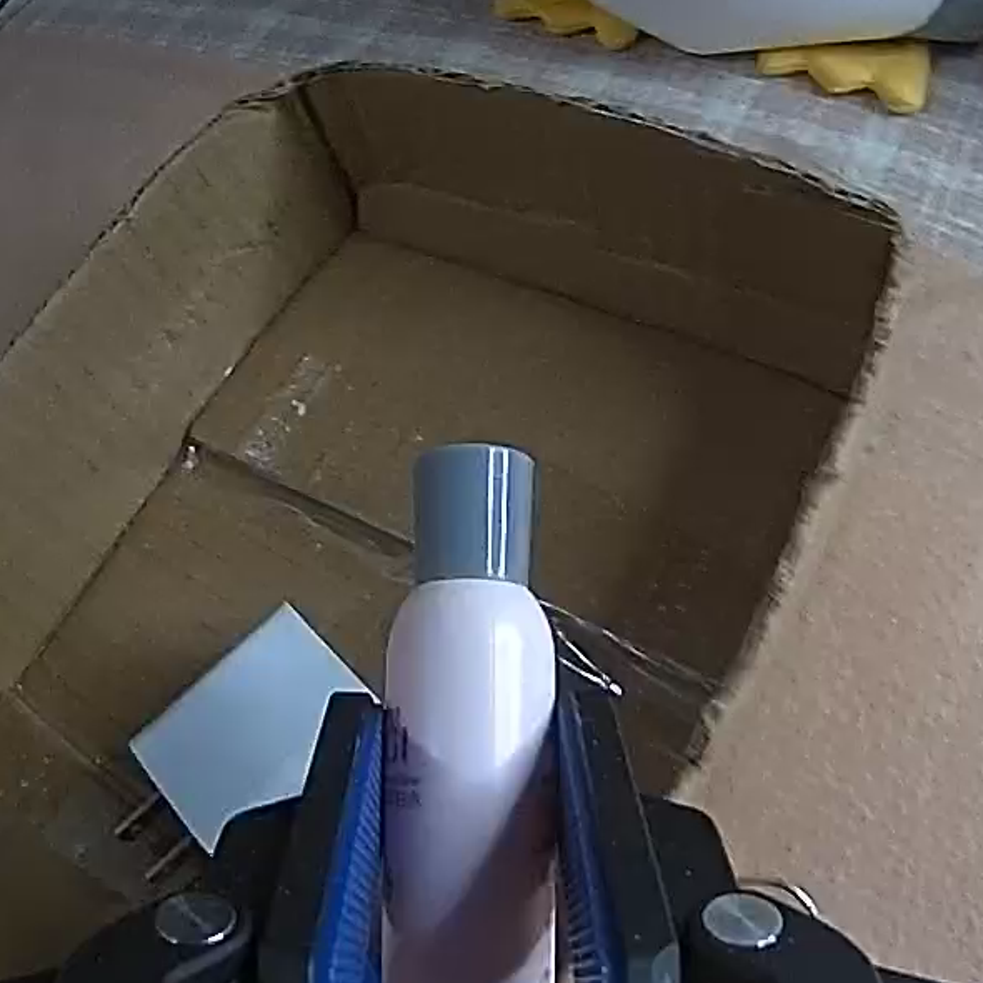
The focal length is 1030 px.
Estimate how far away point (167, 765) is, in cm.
19.4
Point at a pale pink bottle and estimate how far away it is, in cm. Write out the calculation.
Position in the image: (475, 642)
Opposite edges: (390, 745), (548, 745)
Span in pixels = 548 - 390 = 158 px
Real span ≈ 1.7 cm
Depth = focal length × real span / span in pixels = 1030 × 1.7 / 158 = 11.1 cm
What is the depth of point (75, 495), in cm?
24.0
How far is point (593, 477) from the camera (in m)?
0.230
